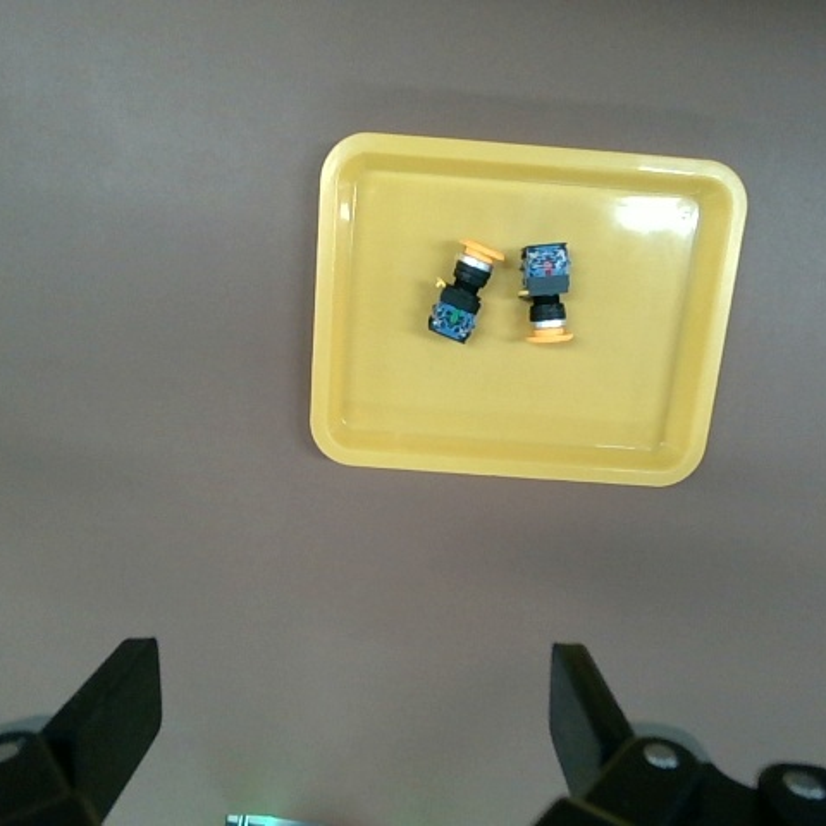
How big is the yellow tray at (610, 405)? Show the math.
Actual size ≈ 33.0 cm
Edge pixels: (317, 296), (724, 325)
Apparent size = √((724 − 317)² + (325 − 296)²) = 408 px
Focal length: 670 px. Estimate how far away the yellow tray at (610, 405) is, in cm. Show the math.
Distance = focal length × actual size / apparent size = 670 × 33.0 / 408 = 54.2 cm
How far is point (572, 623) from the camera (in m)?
0.621
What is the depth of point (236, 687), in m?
0.637
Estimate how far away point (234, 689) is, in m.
0.638
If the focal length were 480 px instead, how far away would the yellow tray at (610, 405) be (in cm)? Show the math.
Distance = focal length × actual size / apparent size = 480 × 33.0 / 408 = 38.8 cm
